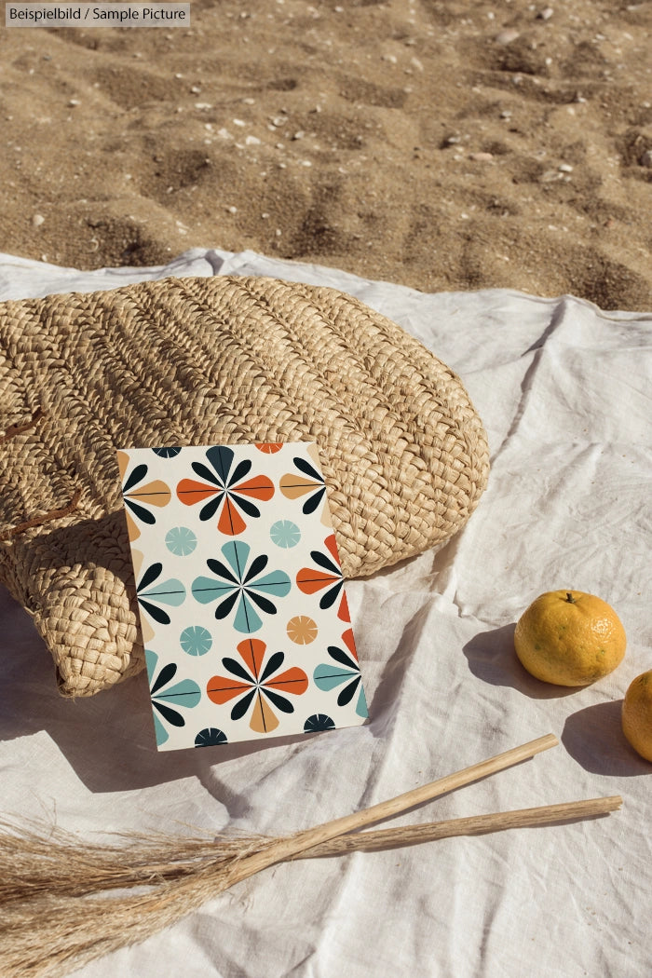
Operator: From the camera, how far is the cream background card at (238, 591) (cm)? Answer in JSON.
Robot: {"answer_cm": 69.4}
Operator: Measure the straight-line distance from the cream background card at (238, 591) to the orange fruit at (569, 638). Answer in cm. Answer in JSON.
Robot: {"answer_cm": 17.1}
Operator: camera to the orange fruit at (569, 638) distance pls
Answer in cm. Answer in JSON.
Robot: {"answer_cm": 69.4}
Operator: How far away from the viewer does the surface at (8, 360) sit (cm)? Answer in JSON.
Robot: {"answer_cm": 82.6}
Operator: The surface at (153, 292) — depth (cm)? Answer in JSON.
Robot: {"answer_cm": 85.4}
Operator: What distance separates the surface at (153, 292) from the surface at (316, 692) (cm)? Answer in JSON.
Robot: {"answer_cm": 30.1}
Operator: what depth is the surface at (316, 692) at
Answer in cm. Answer in JSON.
Robot: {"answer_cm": 68.6}
